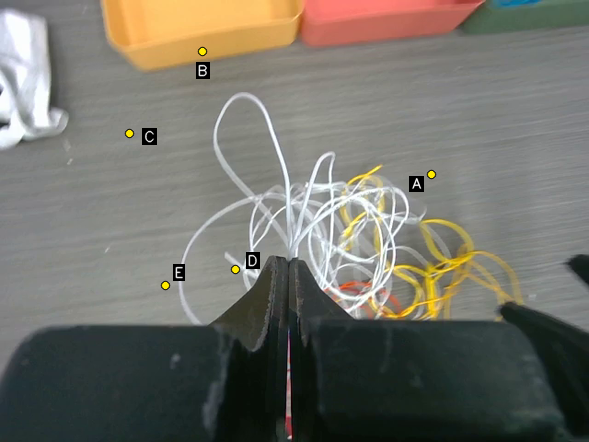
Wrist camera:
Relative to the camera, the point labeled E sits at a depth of 393 mm.
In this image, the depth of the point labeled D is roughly 398 mm.
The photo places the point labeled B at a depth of 363 mm.
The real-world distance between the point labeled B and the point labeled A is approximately 279 mm.
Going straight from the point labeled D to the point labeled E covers 78 mm.
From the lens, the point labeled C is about 386 mm away.
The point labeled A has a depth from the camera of 410 mm.
